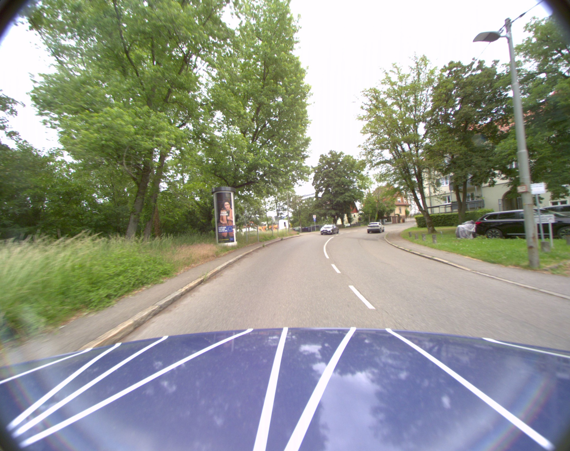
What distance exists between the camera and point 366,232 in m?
28.4

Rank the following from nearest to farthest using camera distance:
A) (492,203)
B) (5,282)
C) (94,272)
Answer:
(5,282)
(94,272)
(492,203)

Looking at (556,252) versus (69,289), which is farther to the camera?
(556,252)

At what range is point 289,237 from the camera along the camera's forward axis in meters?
22.6

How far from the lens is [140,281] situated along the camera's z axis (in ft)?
17.2

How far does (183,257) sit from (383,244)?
13.7 metres

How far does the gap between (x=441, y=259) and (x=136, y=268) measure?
1114cm

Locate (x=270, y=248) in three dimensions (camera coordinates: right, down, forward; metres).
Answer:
(-1.11, 1.48, 14.44)

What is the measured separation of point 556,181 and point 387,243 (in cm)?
959

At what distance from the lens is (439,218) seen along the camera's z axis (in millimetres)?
25045

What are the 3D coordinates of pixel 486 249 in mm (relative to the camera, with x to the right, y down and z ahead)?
(9410, 997, 9373)

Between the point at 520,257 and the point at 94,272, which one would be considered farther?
the point at 520,257

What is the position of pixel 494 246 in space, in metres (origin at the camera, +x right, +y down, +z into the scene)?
(10.04, 0.93, 9.66)

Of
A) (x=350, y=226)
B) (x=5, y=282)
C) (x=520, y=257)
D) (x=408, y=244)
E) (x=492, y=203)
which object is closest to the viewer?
(x=5, y=282)

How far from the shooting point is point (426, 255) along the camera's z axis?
971 centimetres

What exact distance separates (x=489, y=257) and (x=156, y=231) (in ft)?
75.1

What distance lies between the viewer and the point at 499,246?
9.76 m

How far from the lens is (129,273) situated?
16.7ft

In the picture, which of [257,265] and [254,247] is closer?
[257,265]

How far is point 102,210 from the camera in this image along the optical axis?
17096mm

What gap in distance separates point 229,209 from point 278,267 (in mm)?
6910

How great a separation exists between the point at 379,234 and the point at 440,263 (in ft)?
60.0

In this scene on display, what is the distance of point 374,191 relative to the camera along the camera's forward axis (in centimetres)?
5305
